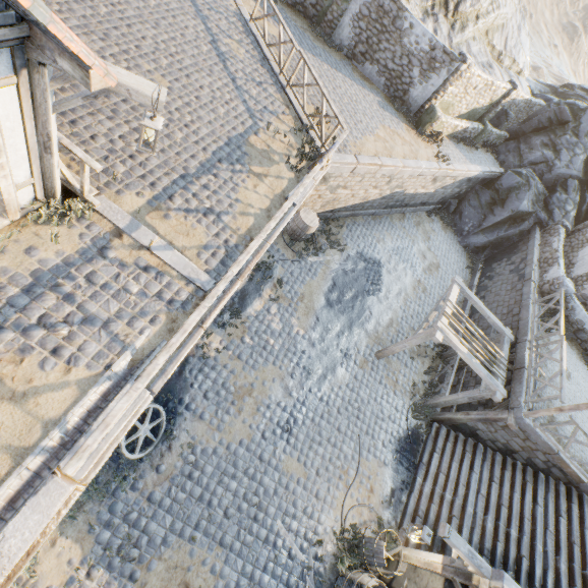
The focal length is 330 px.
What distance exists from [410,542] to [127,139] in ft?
43.3

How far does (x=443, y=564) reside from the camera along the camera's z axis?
8.34 metres

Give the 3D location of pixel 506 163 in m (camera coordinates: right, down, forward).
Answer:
(13.35, -8.25, 20.45)

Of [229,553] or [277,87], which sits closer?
[229,553]

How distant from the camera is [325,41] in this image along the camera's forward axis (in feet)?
50.3

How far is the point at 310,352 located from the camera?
37.1 feet

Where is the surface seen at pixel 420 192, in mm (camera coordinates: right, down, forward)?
(6750, -5414, 17306)

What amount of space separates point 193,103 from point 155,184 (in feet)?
11.1

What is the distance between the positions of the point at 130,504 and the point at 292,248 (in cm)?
936

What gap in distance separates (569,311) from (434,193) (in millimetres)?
8633

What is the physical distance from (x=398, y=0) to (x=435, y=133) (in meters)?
5.99

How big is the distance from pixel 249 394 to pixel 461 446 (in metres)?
8.13

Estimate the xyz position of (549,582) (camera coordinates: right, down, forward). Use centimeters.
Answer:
(694, 782, 908)

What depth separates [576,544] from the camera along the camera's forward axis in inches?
382

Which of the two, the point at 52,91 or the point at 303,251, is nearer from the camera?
the point at 52,91

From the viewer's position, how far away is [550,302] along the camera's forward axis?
13173 mm

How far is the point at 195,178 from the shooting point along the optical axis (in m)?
7.76

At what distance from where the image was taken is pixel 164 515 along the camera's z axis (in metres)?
7.42

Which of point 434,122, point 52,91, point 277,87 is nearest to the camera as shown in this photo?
point 52,91

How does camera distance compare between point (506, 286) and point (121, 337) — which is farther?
point (506, 286)

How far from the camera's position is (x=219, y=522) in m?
7.88

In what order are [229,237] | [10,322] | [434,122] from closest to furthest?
[10,322] → [229,237] → [434,122]

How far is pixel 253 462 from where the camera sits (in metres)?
8.85
